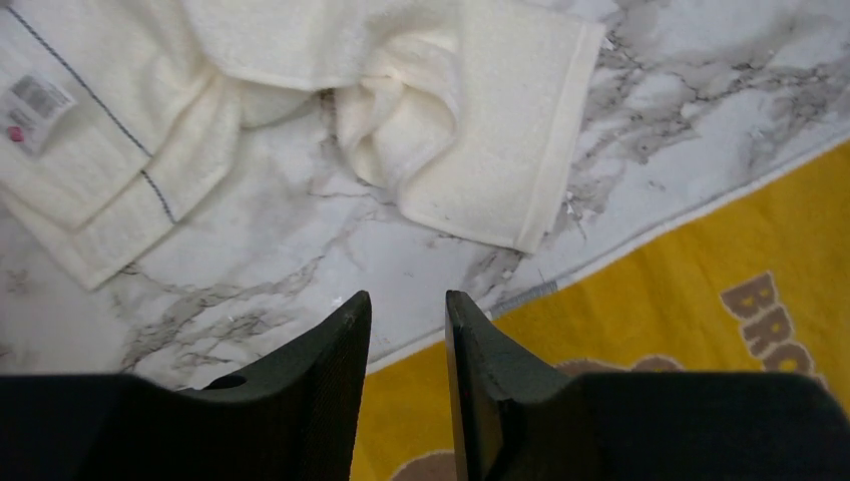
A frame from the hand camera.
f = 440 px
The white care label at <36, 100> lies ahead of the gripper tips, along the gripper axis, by 13.6cm.
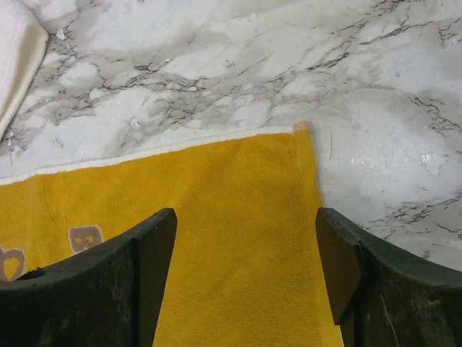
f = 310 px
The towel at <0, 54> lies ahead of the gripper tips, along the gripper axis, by 20.3cm.
